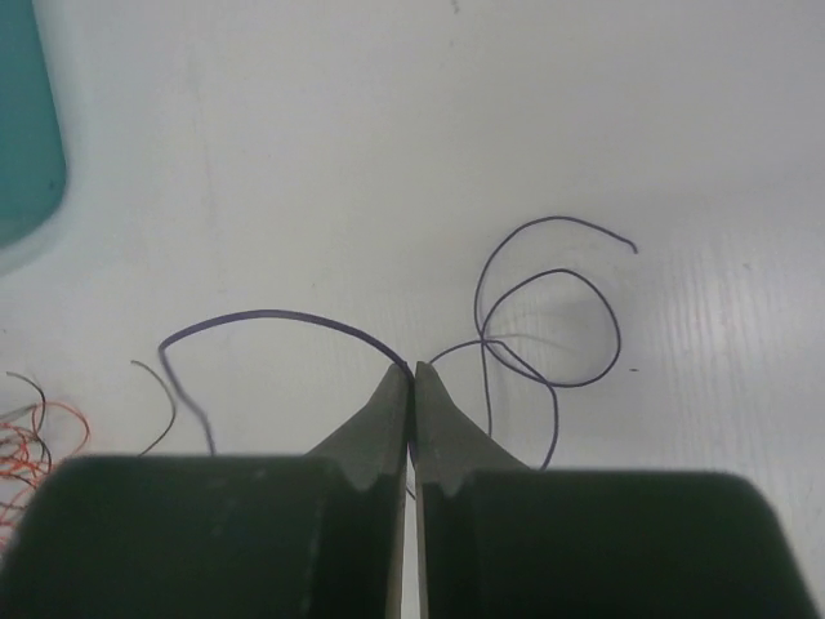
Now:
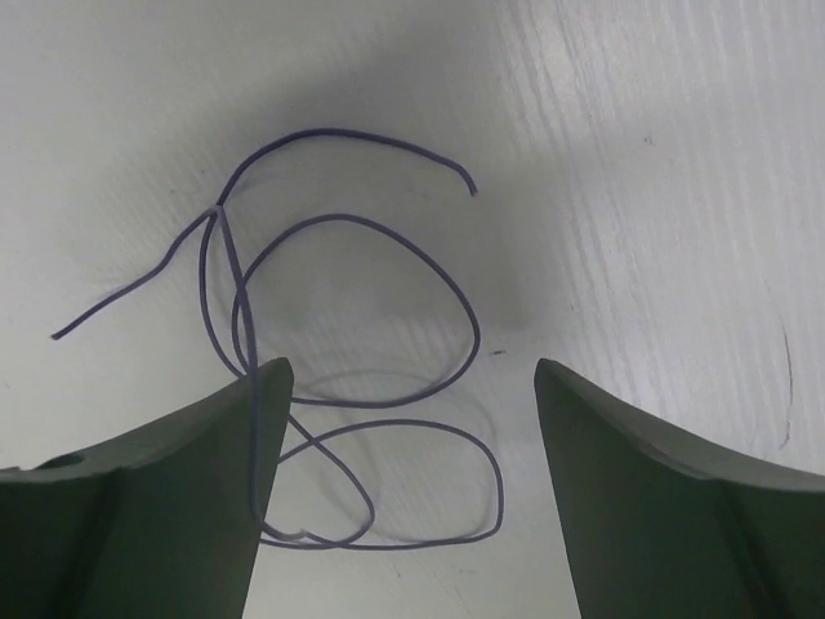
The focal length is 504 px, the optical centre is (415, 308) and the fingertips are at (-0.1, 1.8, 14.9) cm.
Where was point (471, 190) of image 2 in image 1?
[634, 251]
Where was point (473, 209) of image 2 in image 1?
[633, 267]
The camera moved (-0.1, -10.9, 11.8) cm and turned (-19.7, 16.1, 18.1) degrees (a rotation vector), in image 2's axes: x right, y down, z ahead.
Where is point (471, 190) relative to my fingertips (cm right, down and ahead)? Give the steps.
Same point in image 1: (634, 251)
Lens distortion: small
Without the rotation = (634, 251) rotated by (19.7, -16.1, -18.1) degrees = (440, 25)
Parallax in y = 25 - 190 = -165 px
Pixels from centre = 25 - 308 = -283 px
Depth = (focal length * move down - pixels from centre * move ahead) / parallax = (504 * (-10.9) - (-283) * 11.8) / (-165) = (-5493.6 - (-3339.4)) / (-165) = -2154.2 / (-165) = 13.1 cm
Right of the camera = (x - centre x) * depth / focal length = (471 - 415) * 13.1 / 504 = 1.5 cm
Down from the camera = (y - centre y) * depth / focal length = (190 - 308) * 13.1 / 504 = -3.1 cm
Offset = (right, down, depth) - fingertips = (1.5, -3.1, 13.1) - (-0.1, 1.8, 14.9) = (1.6, -4.9, -1.8) cm
If I closed now, would that point be between the fingertips? no
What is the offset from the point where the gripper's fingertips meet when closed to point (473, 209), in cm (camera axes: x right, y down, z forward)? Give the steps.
Same point in image 1: (633, 267)
Lens distortion: small
Without the rotation = (633, 267) rotated by (19.7, -16.1, -18.1) degrees = (443, 44)
Parallax in y = 44 - 209 = -165 px
Pixels from centre = 44 - 308 = -264 px
Depth = (focal length * move down - pixels from centre * move ahead) / parallax = (504 * (-10.9) - (-264) * 11.8) / (-165) = (-5493.6 - (-3115.2)) / (-165) = -2378.4 / (-165) = 14.4 cm
Right of the camera = (x - centre x) * depth / focal length = (473 - 415) * 14.4 / 504 = 1.7 cm
Down from the camera = (y - centre y) * depth / focal length = (209 - 308) * 14.4 / 504 = -2.8 cm
Offset = (right, down, depth) - fingertips = (1.7, -2.8, 14.4) - (-0.1, 1.8, 14.9) = (1.8, -4.6, -0.5) cm
If I closed now, would that point be between the fingertips? no
